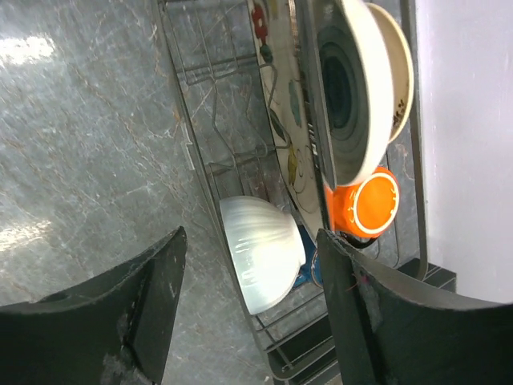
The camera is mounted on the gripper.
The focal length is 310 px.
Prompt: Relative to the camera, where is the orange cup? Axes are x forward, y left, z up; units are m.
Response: (0.341, -0.117, -0.017)

